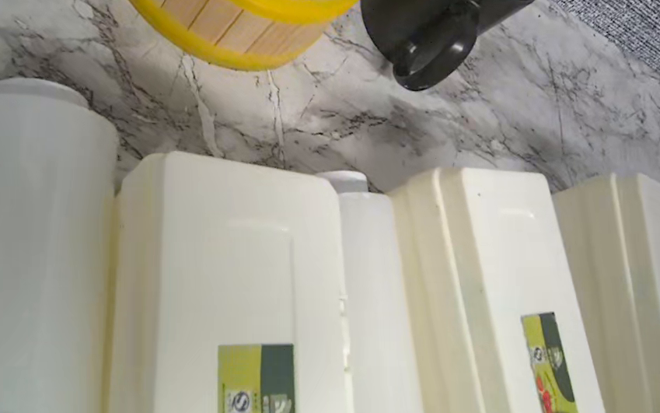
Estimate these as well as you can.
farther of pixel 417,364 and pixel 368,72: Pixel 368,72.
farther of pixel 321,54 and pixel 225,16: Pixel 321,54.
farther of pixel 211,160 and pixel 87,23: Pixel 87,23.
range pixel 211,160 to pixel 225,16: 11 centimetres.
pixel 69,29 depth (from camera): 24 centimetres.
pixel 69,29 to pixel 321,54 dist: 16 centimetres.
